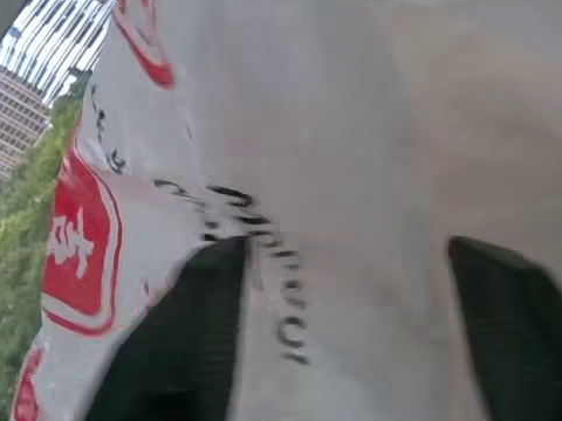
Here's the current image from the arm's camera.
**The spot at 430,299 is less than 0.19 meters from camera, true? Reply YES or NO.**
YES

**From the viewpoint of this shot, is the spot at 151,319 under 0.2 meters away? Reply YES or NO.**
YES

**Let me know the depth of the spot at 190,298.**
Approximately 0.08 meters.

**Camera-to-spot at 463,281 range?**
About 0.09 meters.

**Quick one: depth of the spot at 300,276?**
Depth: 0.12 meters.

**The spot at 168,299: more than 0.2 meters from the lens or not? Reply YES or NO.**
NO

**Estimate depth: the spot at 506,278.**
That's 0.08 meters.

